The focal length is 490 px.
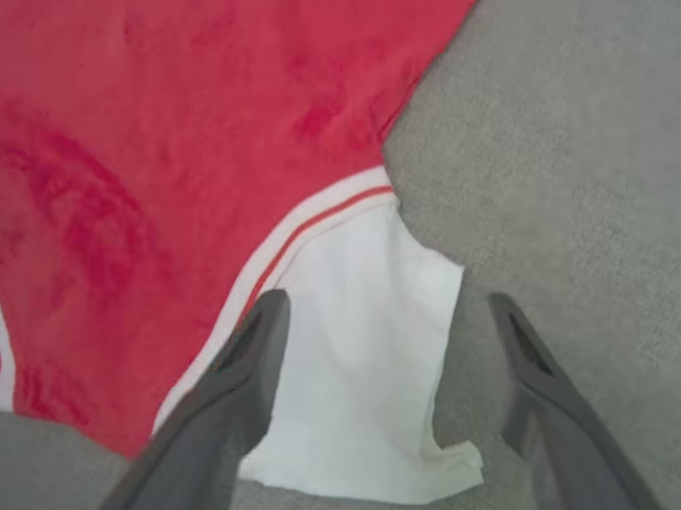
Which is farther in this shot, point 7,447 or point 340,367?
point 7,447

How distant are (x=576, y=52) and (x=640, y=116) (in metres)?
0.047

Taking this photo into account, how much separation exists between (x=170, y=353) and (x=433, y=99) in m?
0.168

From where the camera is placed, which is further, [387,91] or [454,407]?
[387,91]

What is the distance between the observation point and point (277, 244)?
0.214 m

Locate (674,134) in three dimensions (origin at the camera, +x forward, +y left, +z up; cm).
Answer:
(21.3, -15.4, 5.6)

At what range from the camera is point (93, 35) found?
11.04 inches

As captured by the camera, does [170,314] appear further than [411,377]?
Yes

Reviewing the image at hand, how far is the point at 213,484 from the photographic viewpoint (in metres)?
0.070

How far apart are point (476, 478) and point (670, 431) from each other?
0.075 meters

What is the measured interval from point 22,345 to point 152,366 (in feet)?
0.219

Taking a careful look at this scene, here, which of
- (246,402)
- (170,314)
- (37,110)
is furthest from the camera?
(37,110)

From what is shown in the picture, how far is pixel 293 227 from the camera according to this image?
215 millimetres

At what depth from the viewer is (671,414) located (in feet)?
0.568

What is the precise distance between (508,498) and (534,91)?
7.15 inches

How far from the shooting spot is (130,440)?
208mm

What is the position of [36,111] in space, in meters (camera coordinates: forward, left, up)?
(0.269, 0.160, 0.076)

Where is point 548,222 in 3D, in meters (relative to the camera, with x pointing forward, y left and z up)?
(0.205, -0.090, 0.014)

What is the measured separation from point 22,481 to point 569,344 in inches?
9.29

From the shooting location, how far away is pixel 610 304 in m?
0.190

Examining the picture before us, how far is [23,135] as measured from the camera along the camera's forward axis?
266 mm

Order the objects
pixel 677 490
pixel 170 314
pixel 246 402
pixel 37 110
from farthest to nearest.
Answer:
1. pixel 37 110
2. pixel 170 314
3. pixel 677 490
4. pixel 246 402

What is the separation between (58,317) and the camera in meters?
0.232
